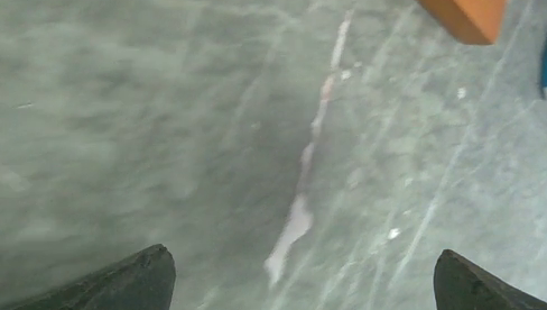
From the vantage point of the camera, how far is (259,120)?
0.17 metres

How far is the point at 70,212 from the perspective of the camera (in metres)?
0.13

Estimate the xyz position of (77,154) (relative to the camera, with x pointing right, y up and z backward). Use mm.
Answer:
(-50, 0, -131)

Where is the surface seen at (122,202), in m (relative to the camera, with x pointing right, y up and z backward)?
(-0.043, -0.014, -0.142)

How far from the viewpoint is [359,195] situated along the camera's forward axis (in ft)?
0.73

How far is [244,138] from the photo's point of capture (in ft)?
0.56

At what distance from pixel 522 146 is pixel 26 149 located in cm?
36.3

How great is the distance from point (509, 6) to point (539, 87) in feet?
0.34

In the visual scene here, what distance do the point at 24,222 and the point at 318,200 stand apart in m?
0.11

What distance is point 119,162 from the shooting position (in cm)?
13.9

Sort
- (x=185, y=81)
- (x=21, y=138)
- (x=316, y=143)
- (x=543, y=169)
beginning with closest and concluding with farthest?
(x=21, y=138)
(x=185, y=81)
(x=316, y=143)
(x=543, y=169)

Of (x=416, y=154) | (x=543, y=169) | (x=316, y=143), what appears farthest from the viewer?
(x=543, y=169)

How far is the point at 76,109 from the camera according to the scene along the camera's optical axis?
129 mm

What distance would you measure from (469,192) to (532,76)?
0.394 ft

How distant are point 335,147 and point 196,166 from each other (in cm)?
7.0

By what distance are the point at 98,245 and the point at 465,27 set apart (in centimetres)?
19.9

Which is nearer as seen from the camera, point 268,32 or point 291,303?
point 268,32

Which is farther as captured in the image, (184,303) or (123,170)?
(184,303)

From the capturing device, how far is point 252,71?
0.17 m

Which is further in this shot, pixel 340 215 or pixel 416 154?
pixel 416 154

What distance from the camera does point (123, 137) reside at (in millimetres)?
139

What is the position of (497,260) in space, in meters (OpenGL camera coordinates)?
(0.187, -0.087, -0.382)

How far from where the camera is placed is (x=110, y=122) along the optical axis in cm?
13.6
